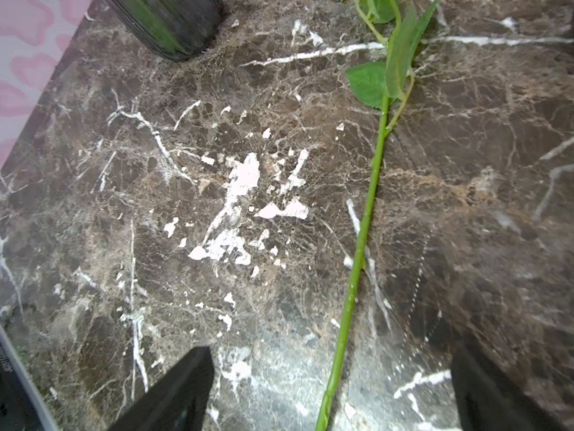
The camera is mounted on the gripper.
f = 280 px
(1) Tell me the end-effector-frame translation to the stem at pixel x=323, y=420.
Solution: Left: 0.3 cm, down: 10.5 cm and forward: 3.8 cm
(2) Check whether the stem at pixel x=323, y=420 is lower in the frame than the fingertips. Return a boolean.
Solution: True
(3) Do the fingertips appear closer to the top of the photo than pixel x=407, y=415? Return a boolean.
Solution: True
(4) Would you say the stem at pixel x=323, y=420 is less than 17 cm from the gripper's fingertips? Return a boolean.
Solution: True
